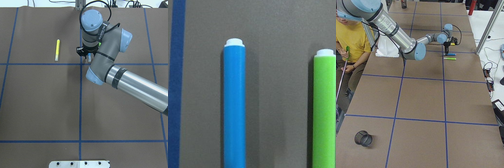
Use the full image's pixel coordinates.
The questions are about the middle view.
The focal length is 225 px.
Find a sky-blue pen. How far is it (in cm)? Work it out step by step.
Position in the image: (234, 115)
Endpoints: (223, 113), (245, 113)
Apparent size = 245 - 223 = 22 px
Real size ≈ 1.5 cm
Depth = focal length × real size / apparent size = 225 × 1.5 / 22 = 15.3 cm
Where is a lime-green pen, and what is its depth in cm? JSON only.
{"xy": [324, 119], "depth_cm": 15.7}
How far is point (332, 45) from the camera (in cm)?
17.5
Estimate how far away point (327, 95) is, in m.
0.159
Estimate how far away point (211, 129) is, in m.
0.167
